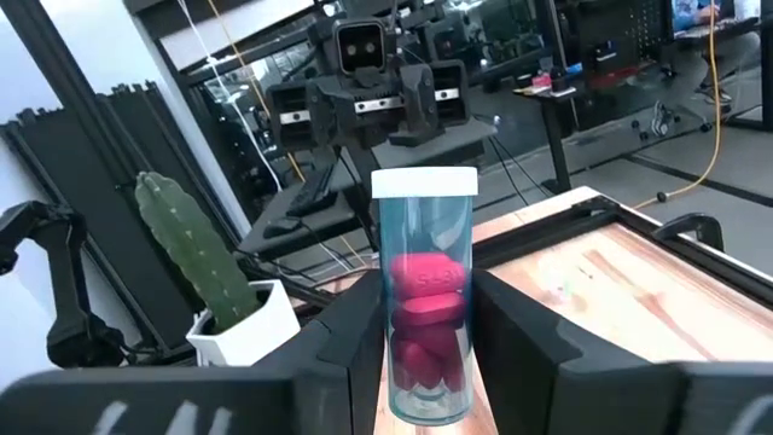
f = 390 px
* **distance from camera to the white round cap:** 9.0 centimeters
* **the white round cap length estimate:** 2.5 centimeters
